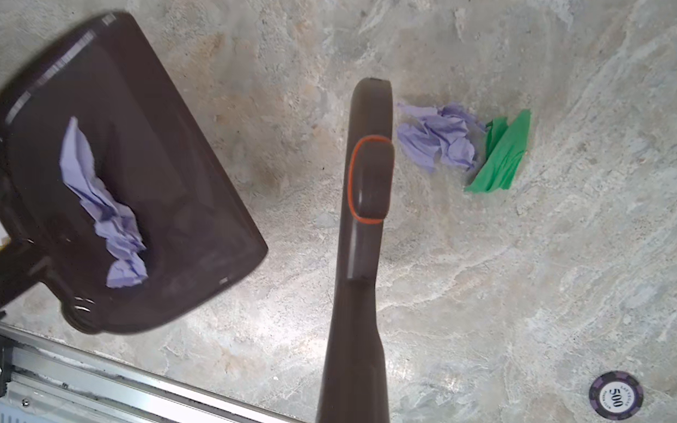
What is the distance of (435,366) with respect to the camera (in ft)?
1.06

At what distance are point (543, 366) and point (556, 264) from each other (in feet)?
0.28

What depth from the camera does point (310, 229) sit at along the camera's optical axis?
347mm

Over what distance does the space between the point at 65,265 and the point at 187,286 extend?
0.08 m

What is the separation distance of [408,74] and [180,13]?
0.22m

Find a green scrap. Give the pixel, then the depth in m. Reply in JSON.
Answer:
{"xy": [504, 152], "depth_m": 0.295}

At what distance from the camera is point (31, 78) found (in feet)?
0.76

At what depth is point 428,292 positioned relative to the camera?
325mm

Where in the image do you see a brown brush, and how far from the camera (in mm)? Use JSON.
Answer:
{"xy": [365, 178], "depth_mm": 127}

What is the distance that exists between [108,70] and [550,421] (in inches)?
16.36

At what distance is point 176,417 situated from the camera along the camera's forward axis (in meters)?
0.37

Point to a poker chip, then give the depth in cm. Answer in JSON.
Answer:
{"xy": [616, 396], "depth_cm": 29.1}

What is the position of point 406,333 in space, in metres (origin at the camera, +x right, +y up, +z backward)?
(0.062, -0.108, -0.328)

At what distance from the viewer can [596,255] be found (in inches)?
11.87

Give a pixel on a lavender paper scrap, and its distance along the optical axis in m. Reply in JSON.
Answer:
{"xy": [102, 207], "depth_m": 0.235}

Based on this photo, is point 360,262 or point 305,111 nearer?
point 360,262

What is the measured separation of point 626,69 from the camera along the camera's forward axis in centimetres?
30.3

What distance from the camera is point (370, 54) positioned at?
340mm

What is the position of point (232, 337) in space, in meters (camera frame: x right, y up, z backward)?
(-0.109, -0.122, -0.360)

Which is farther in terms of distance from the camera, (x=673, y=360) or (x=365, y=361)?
(x=673, y=360)

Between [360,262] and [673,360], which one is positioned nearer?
[360,262]
